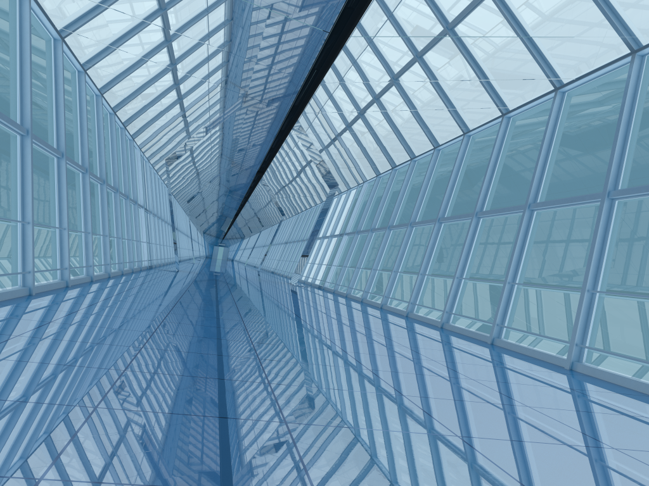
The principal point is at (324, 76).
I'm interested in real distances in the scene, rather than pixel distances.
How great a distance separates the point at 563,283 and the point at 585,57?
32.9 m

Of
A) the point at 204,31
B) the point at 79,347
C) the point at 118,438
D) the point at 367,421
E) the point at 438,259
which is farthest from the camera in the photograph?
the point at 438,259

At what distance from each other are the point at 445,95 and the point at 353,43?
3.55 m

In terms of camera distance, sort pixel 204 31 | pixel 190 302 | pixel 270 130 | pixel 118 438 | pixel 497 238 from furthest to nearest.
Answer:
1. pixel 497 238
2. pixel 270 130
3. pixel 190 302
4. pixel 204 31
5. pixel 118 438

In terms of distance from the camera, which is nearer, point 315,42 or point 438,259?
point 315,42

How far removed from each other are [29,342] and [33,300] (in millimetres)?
3036

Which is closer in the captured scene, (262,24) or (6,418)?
(6,418)

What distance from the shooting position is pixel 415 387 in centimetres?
434

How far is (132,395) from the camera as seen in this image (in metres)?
3.13

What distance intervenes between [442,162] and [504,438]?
33.6 metres

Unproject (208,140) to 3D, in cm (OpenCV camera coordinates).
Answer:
(-339, 189, 1562)

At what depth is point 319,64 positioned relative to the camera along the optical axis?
8.09 m

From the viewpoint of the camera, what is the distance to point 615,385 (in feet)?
18.9

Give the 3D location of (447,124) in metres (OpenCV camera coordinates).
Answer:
(2.85, 1.12, 12.45)

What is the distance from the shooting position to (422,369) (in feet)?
17.2

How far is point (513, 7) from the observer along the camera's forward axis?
6.21m

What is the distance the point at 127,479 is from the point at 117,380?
1.61 metres

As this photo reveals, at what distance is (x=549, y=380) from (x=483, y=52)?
13.4 feet

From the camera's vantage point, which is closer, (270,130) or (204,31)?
(204,31)

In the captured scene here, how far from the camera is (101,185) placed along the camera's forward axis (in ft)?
44.8

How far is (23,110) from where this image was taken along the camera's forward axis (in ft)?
26.8

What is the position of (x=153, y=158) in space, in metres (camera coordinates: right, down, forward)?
(-7.09, 3.43, 22.26)

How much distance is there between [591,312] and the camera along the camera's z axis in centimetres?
678
